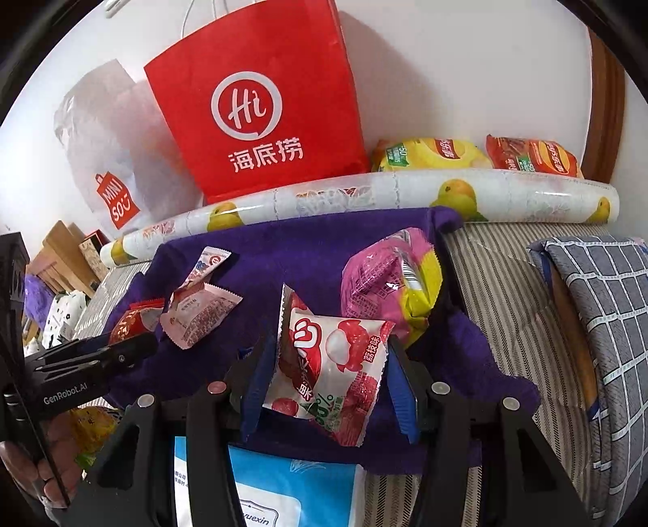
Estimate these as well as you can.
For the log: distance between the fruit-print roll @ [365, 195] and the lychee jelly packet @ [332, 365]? 6.8 inches
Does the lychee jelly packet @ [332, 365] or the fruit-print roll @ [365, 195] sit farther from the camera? The fruit-print roll
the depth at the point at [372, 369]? 4.1 inches
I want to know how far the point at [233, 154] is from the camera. 10.3 inches
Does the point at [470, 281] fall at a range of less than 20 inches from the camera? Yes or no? Yes
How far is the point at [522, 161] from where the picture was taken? 9.7 inches
